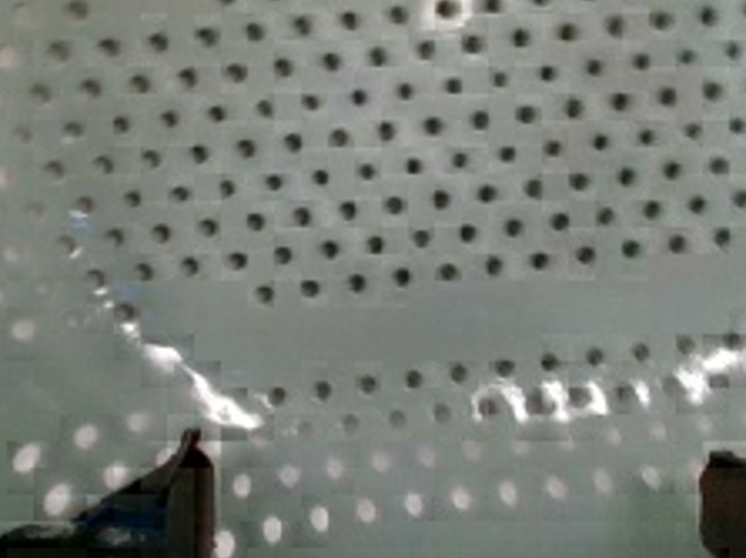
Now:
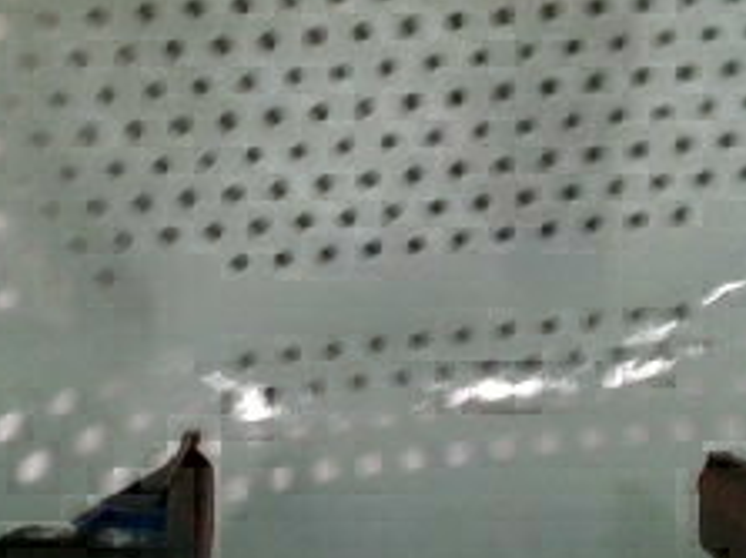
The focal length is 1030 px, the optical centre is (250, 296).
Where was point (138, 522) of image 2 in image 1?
on the gripper
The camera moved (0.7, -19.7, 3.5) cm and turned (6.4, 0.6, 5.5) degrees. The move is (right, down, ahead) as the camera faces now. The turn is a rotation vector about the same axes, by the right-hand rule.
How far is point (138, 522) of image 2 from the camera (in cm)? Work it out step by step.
Same point in image 1: it moves with the camera, so can't triangulate
Depth: about 12.9 cm
